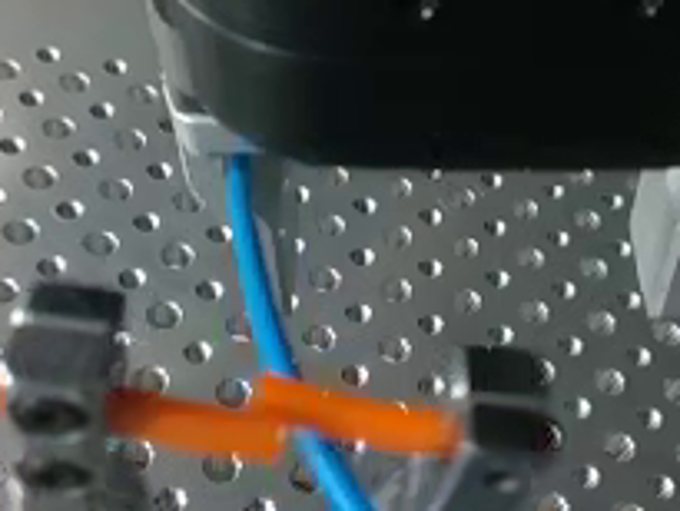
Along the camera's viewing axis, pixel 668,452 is 25.9 centimeters out.
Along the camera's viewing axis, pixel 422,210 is 29.9 centimeters out.
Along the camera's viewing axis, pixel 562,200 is 31.2 centimeters out.
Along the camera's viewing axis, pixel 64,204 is 27.7 centimeters out.
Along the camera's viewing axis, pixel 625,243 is 30.4 centimeters out.
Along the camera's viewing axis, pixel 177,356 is 25.2 centimeters out.
